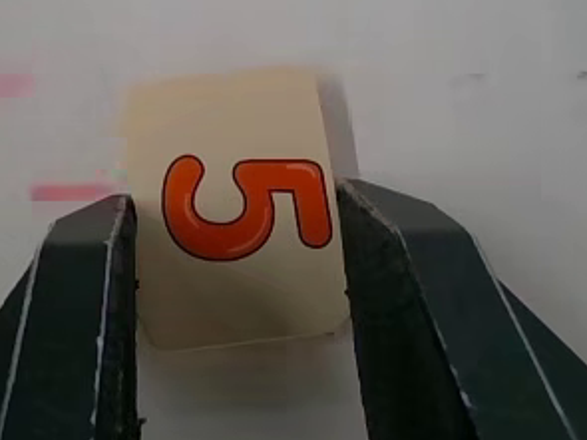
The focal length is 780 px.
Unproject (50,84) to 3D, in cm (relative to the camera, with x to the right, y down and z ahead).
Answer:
(-3.5, -1.9, 10.7)

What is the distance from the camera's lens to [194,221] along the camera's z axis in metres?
0.099

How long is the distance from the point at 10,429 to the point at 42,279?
1.8cm

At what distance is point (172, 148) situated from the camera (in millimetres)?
101

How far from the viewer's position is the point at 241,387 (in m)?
0.097

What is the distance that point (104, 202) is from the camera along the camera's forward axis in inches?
3.81

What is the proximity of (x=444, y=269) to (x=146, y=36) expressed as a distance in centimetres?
5.8

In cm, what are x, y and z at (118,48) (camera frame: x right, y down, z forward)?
(-2.5, -2.5, 11.0)

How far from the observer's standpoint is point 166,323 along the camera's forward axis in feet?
0.316

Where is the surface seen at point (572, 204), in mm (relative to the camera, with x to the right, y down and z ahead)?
(37, -2, 111)

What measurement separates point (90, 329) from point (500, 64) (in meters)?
0.074

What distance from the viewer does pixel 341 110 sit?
11.1 cm

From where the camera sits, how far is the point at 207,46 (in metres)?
0.111

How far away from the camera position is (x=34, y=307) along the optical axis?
7.0 cm

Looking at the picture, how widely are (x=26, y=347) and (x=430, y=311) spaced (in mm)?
36

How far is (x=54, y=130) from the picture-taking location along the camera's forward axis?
0.105 m

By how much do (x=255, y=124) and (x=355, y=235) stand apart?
0.020m

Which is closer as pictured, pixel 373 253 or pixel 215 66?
pixel 373 253

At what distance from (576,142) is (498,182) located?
0.042 ft

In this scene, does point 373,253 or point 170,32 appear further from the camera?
point 170,32

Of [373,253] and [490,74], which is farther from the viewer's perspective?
[490,74]
